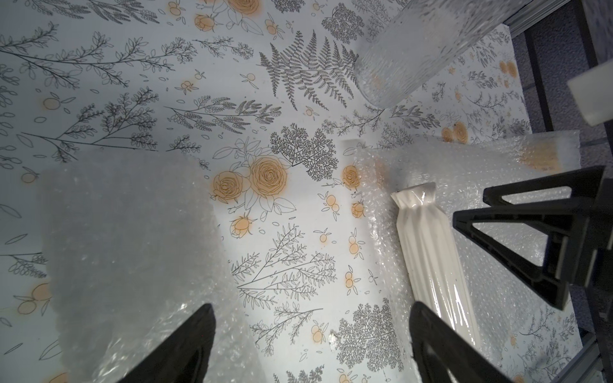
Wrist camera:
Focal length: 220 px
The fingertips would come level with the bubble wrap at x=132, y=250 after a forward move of 26 mm.
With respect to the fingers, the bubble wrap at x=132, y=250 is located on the left.
